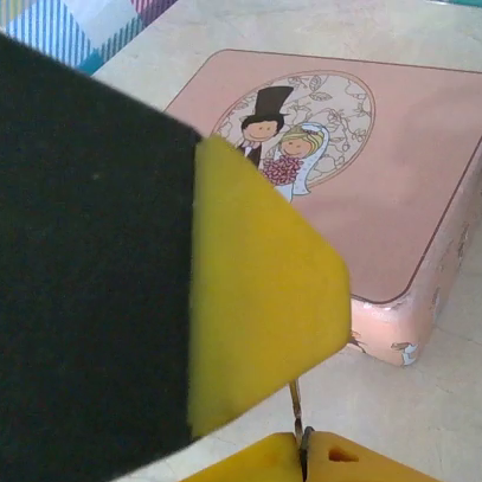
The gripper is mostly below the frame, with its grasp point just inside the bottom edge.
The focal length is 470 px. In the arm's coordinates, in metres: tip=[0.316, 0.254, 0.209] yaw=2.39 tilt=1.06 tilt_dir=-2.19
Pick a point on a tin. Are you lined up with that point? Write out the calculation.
Tin: pixel (397, 166)
Spot straight below the gripper: (303, 461)
Offset right in the picture ≈ 0.033 m
Offset up in the picture ≈ 0.184 m
Picture right, in the arm's axes = (cos(yaw), sin(yaw)) = (cos(2.39), sin(2.39)) = (-0.731, 0.683)
Picture up, in the arm's axes = (-sin(yaw), cos(yaw)) = (-0.683, -0.731)
Move = offset right × picture right + offset up × picture up = 0.033 × (-0.731, 0.683) + 0.184 × (-0.683, -0.731) = (-0.150, -0.112) m
Target = tip + move = (0.316, 0.254) + (-0.150, -0.112) = (0.166, 0.142) m
Distance to move = √((-0.150)² + (-0.112)²) = 0.187 m
Lined up (within 0.02 m)? 0.187 ≥ 0.02, so no
